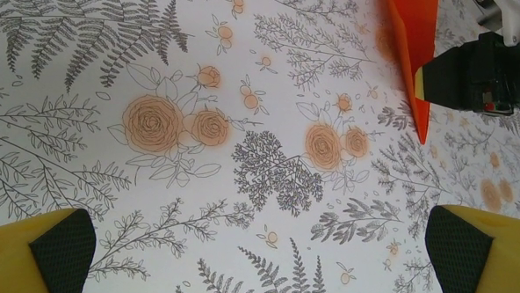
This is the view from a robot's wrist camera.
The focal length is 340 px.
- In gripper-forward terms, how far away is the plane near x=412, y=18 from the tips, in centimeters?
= 32.6
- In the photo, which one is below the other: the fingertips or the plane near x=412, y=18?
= the fingertips
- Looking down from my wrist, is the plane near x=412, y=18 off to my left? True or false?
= false
